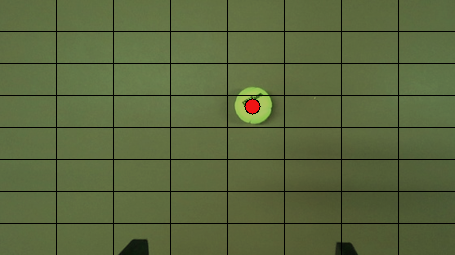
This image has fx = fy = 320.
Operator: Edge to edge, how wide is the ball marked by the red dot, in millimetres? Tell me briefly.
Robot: Around 69 millimetres across.
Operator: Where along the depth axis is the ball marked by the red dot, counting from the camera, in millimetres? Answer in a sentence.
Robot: The depth is 572 millimetres.
